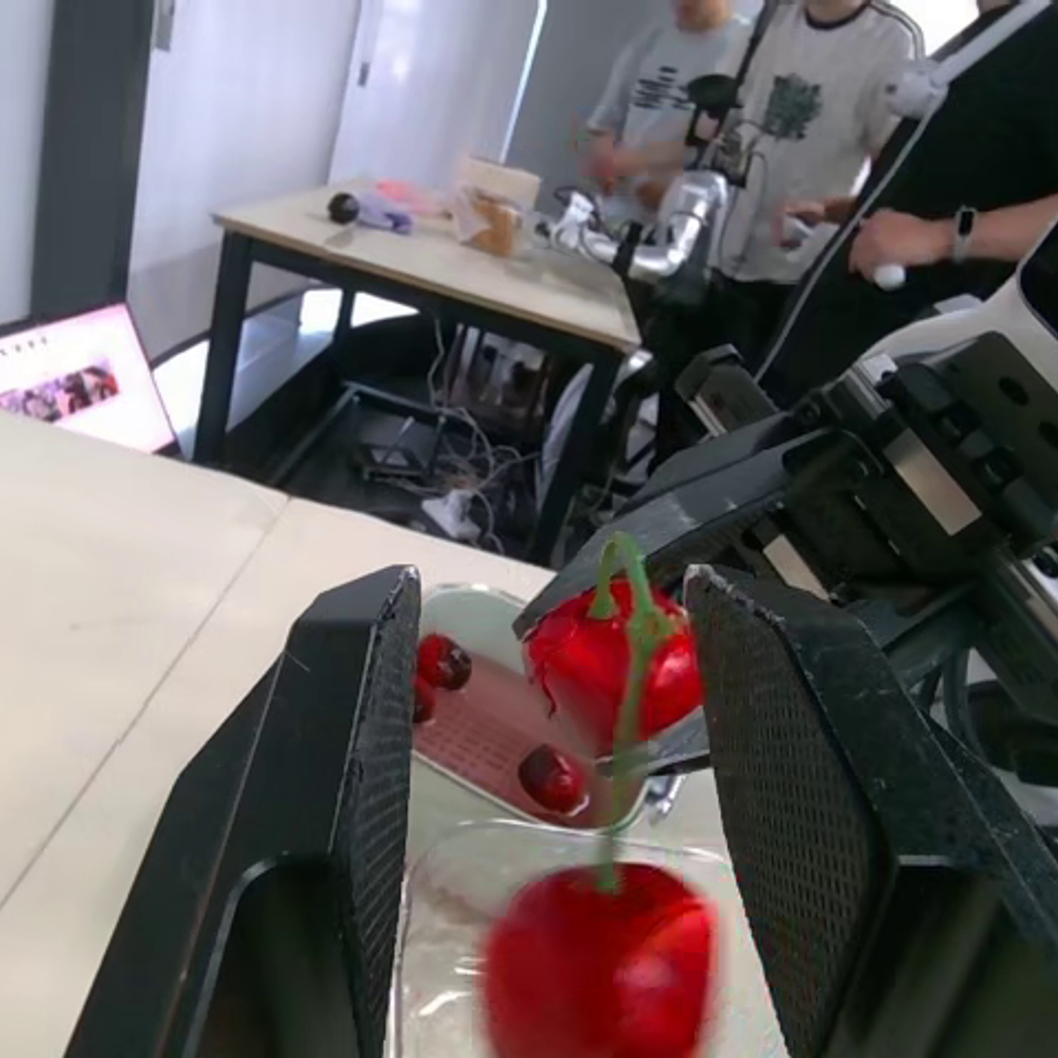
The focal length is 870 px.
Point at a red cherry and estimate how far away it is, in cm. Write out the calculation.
Position in the image: (596, 970)
Edges: (486, 961), (715, 961)
Span in pixels = 715 - 486 = 229 px
Physical span ~ 2.6 cm
Distance = focal length * physical span / span in pixels = 870 * 2.6 / 229 = 9.9 cm
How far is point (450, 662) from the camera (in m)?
0.437
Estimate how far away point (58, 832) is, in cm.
35.7
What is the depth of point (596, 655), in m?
0.117
